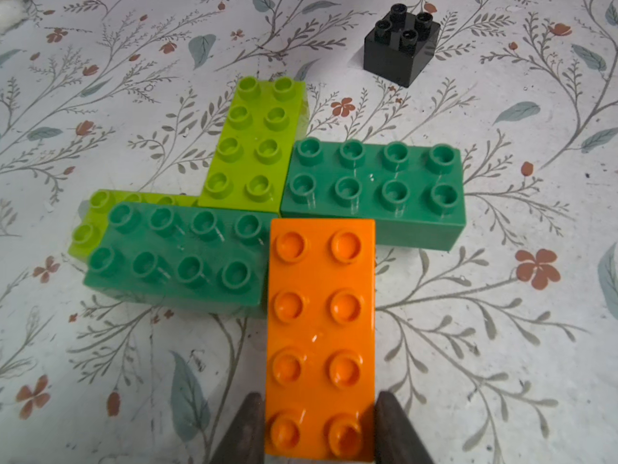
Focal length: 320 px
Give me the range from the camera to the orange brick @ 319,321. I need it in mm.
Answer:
88
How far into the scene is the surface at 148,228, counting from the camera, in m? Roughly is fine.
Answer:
0.12
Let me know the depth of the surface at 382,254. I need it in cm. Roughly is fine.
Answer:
14
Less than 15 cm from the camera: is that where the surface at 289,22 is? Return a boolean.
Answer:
False
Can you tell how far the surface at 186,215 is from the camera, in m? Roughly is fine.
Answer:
0.11
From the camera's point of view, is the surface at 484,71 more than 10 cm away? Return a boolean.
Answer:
True
